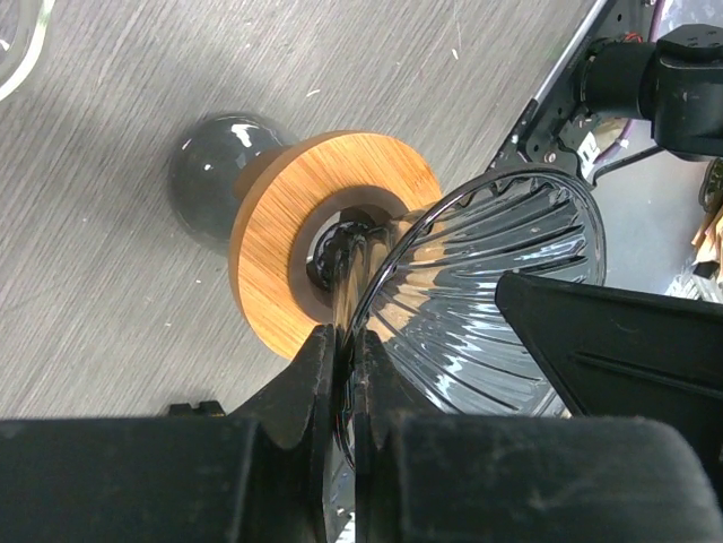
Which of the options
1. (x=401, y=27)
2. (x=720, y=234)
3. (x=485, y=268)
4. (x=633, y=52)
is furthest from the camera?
(x=720, y=234)

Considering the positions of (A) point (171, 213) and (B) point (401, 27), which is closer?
(A) point (171, 213)

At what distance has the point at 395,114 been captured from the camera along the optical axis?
1.182 feet

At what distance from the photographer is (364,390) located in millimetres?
90

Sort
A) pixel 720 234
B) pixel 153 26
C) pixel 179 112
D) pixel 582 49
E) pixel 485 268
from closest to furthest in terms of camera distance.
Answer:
pixel 485 268
pixel 153 26
pixel 179 112
pixel 582 49
pixel 720 234

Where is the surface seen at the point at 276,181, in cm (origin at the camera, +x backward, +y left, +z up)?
(-17.0, 3.0, 3.1)

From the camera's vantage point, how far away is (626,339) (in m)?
0.149

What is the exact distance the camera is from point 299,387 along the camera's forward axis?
9.2 cm

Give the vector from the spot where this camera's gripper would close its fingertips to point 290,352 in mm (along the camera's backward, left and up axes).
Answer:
(-50, 23, -14)

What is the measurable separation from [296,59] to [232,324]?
182 millimetres

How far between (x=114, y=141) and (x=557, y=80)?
14.65 inches

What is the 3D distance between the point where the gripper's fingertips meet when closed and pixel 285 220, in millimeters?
51

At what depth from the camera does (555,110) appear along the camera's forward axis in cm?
44.6

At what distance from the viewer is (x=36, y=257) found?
0.261m

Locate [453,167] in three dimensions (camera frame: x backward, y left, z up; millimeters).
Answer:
(-412, -77, 87)

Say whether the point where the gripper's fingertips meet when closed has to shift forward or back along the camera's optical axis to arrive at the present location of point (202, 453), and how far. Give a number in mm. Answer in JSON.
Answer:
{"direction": "back", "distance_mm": 118}

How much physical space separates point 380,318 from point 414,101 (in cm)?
23.3

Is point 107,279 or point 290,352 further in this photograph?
point 107,279

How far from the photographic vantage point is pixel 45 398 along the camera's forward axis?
0.291m

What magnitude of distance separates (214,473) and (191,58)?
0.939 feet

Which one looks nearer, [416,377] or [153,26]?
[416,377]

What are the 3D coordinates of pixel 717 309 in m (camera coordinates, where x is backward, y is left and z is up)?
(-0.134, -0.097, -0.010)

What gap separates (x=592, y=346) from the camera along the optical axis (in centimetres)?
15.5

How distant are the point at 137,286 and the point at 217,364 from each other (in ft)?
0.283

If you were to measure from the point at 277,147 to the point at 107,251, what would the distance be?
11.8 centimetres

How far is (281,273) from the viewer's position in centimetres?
18.4

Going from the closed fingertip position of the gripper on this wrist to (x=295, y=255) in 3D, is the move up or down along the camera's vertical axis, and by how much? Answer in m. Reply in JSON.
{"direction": "up", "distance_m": 0.025}
